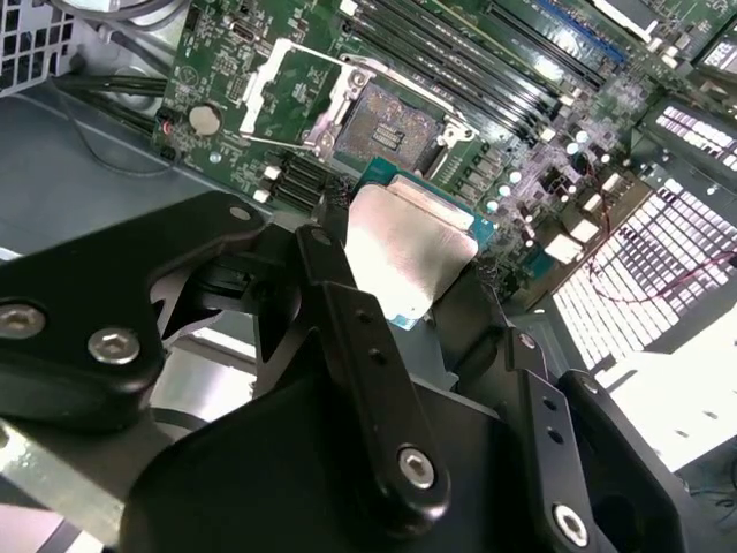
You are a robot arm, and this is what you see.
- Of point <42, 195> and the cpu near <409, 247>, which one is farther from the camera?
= point <42, 195>
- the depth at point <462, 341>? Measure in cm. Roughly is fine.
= 14
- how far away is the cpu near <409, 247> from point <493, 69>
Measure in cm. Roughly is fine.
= 20
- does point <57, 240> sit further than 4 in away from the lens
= yes
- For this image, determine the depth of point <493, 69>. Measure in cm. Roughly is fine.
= 28
